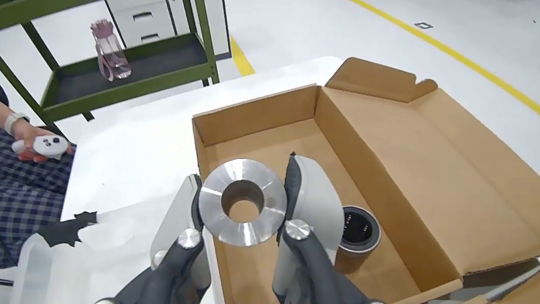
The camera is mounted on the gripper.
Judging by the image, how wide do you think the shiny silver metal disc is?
About 1.5 inches across.
